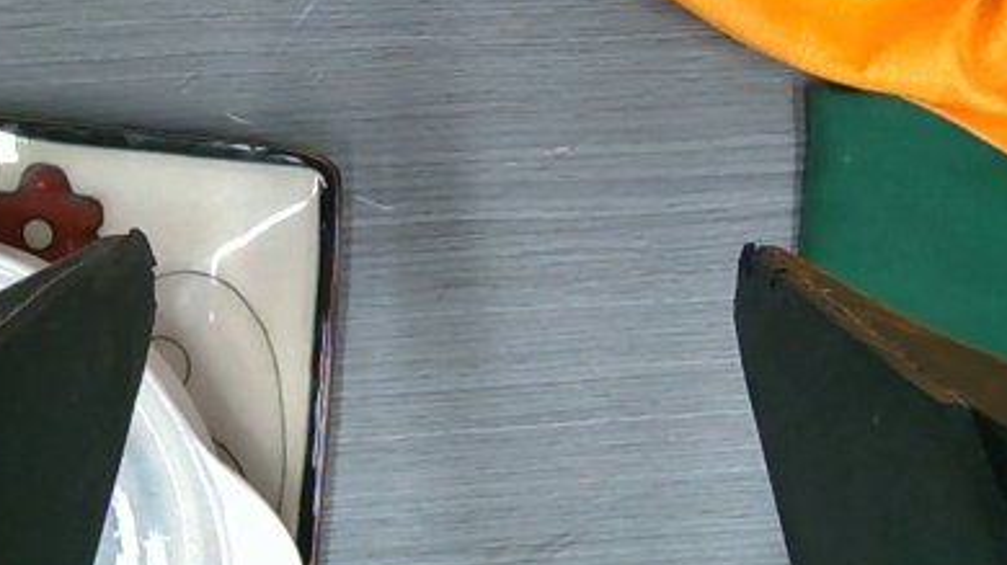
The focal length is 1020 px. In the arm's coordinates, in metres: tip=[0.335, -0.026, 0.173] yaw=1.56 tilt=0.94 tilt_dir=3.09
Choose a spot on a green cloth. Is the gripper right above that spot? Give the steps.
Green cloth: at (928, 220)
Going straight down, the gripper lands at: (417, 235)
Gap right in the picture ≈ 0.150 m
Gap up in the picture ≈ 0.006 m
Picture right, in the arm's axes = (cos(yaw), sin(yaw)) = (cos(1.56), sin(1.56)) = (0.011, 1.000)
Picture up, in the arm's axes = (-sin(yaw), cos(yaw)) = (-1.000, 0.011)
Move = gap right × picture right + gap up × picture up = 0.150 × (0.011, 1.000) + 0.006 × (-1.000, 0.011) = (-0.004, 0.150) m
Goal = tip + move = (0.335, -0.026) + (-0.004, 0.150) = (0.331, 0.124) m
Distance to move = √((-0.004)² + 0.150²) = 0.150 m
Lined up (within 0.02 m)? 0.150 ≥ 0.02, so no
